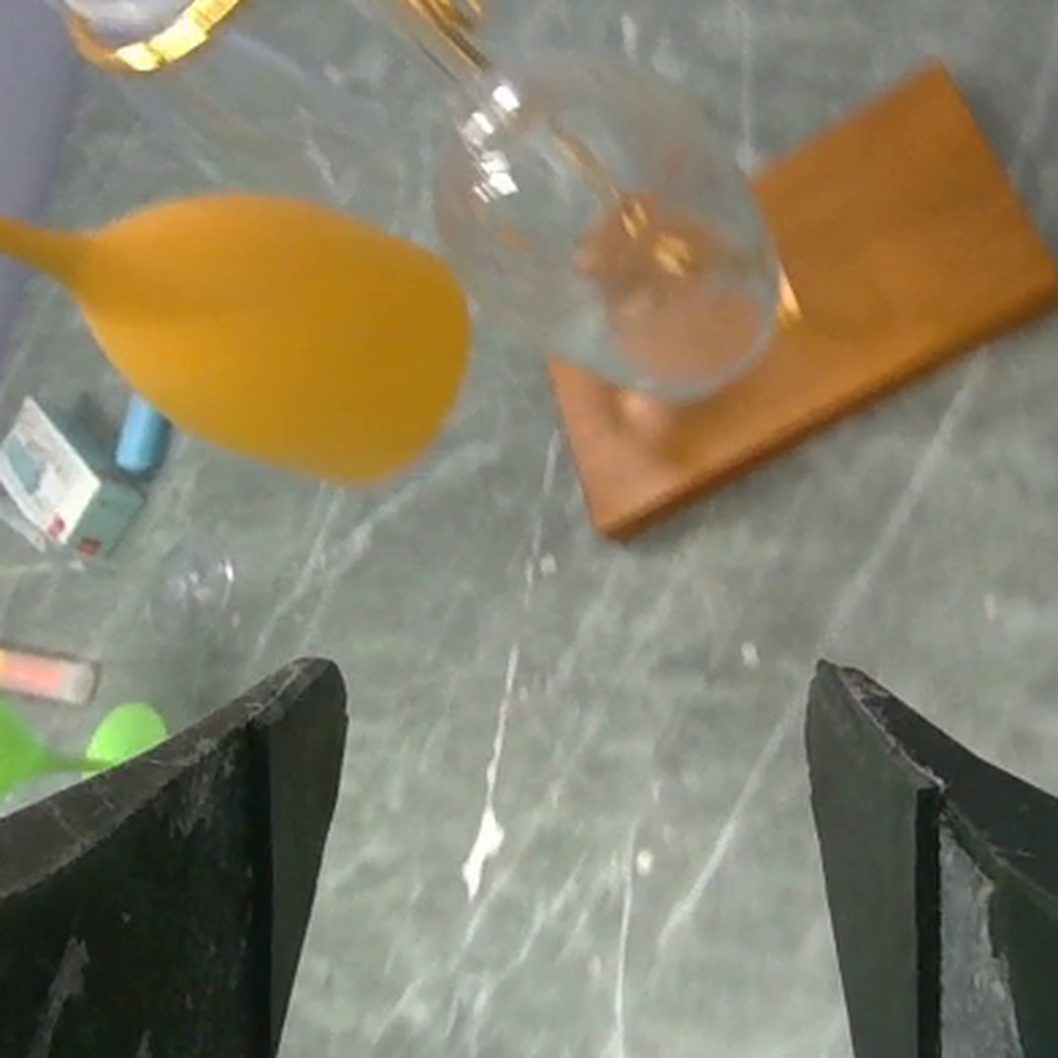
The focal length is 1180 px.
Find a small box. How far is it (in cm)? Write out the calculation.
Location: (79, 501)
Endpoints: (25, 518), (96, 447)
Span in pixels = √((96 - 25)² + (518 - 447)²) = 100 px
True span ≈ 6.3 cm
Depth = focal length · true span / span in pixels = 1180 · 6.3 / 100 = 74.3 cm
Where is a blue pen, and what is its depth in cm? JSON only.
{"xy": [142, 445], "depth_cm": 70.2}
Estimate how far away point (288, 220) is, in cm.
32.2
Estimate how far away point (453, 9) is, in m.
0.32
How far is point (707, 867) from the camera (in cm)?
46.5
